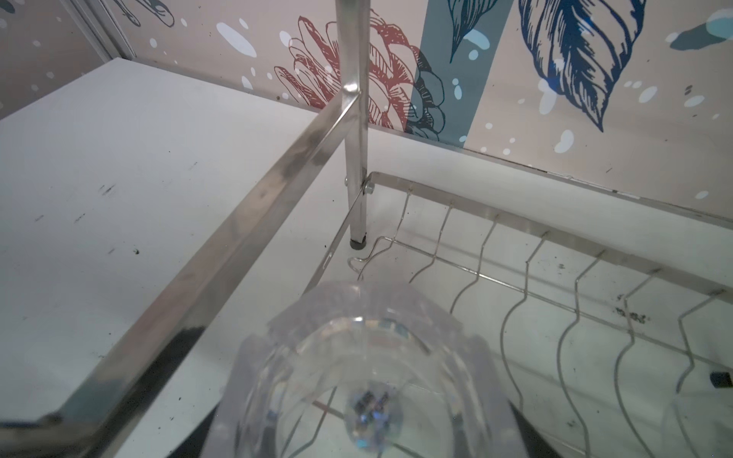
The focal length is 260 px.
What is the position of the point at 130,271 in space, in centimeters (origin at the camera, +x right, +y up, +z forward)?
(-21.8, -4.0, 23.8)

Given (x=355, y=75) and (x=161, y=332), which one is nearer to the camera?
(x=161, y=332)

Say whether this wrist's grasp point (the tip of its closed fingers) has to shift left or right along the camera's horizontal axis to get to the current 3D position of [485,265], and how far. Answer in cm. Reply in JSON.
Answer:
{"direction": "right", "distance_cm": 11.7}

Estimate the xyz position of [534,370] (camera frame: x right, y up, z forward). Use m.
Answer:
(0.132, -0.106, 0.201)

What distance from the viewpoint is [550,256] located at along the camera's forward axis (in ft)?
0.842

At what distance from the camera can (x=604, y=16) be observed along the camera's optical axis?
239 millimetres

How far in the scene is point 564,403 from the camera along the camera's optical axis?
190 mm

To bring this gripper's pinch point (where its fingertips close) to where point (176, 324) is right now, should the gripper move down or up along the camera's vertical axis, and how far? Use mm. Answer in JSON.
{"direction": "up", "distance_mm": 25}

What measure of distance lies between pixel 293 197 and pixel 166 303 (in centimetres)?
5.3

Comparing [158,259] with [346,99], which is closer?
[346,99]

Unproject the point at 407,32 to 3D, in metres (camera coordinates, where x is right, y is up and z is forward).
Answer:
(0.050, 0.213, 0.304)

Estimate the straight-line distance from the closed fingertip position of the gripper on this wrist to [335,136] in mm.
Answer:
99

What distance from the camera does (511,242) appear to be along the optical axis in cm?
26.5

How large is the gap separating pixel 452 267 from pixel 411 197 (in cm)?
8.9

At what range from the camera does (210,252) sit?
0.277 ft

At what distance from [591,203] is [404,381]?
328 millimetres

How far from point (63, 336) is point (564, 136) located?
53.3 centimetres

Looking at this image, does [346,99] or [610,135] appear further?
[610,135]

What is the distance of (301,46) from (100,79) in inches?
13.23

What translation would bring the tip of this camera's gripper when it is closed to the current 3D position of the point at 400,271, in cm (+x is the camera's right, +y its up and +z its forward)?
(3.4, 1.0, 14.8)

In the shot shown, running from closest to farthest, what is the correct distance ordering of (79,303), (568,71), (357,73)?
(357,73) < (79,303) < (568,71)

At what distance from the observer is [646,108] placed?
271 mm

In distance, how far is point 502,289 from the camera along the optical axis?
0.236 metres

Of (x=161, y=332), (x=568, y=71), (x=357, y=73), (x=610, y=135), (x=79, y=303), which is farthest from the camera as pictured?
(x=610, y=135)

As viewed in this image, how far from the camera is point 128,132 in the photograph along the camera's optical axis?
34.2 centimetres

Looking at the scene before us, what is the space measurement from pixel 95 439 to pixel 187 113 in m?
0.412

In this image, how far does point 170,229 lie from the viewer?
0.264 metres
